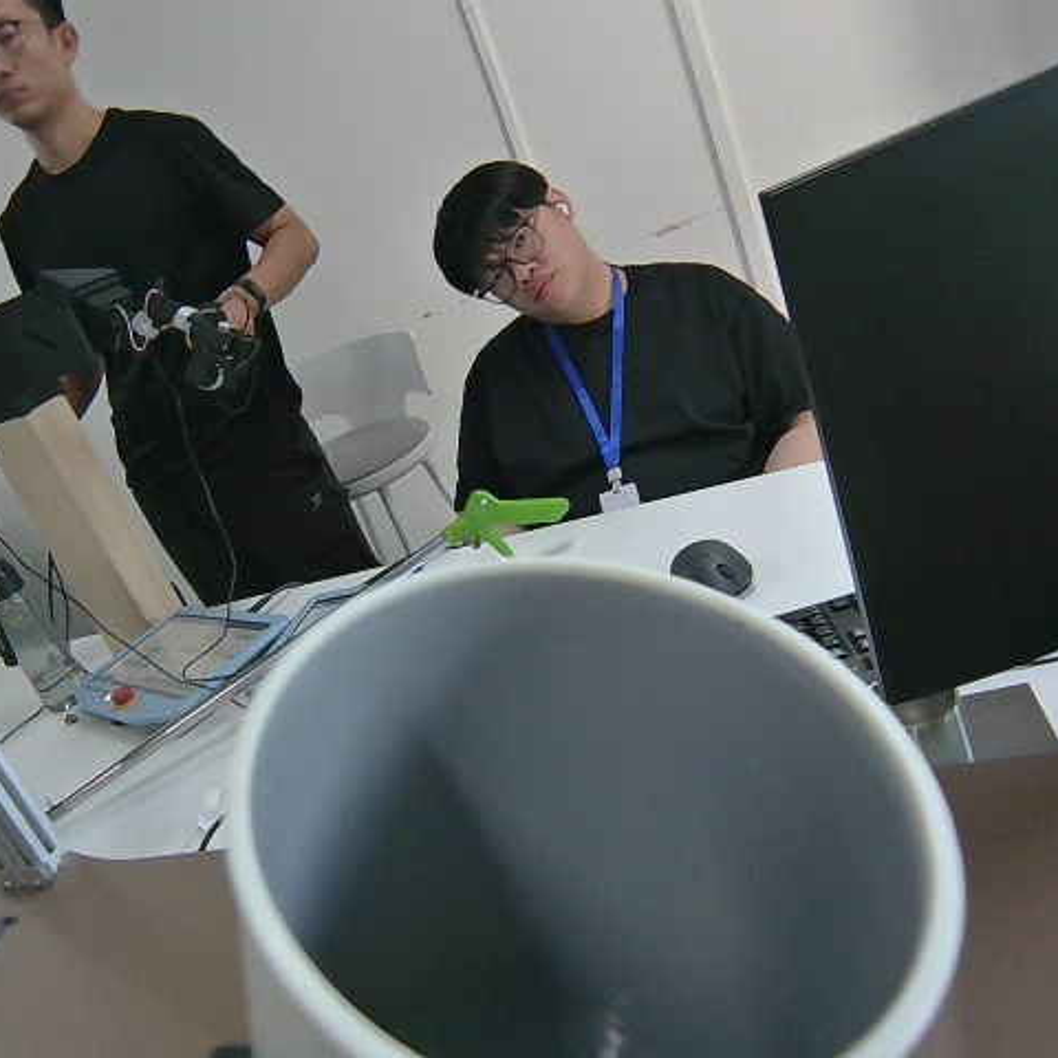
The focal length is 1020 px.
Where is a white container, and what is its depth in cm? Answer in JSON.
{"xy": [565, 805], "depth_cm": 16.0}
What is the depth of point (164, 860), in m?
0.82
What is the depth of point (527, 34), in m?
2.26
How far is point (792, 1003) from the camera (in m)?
0.14
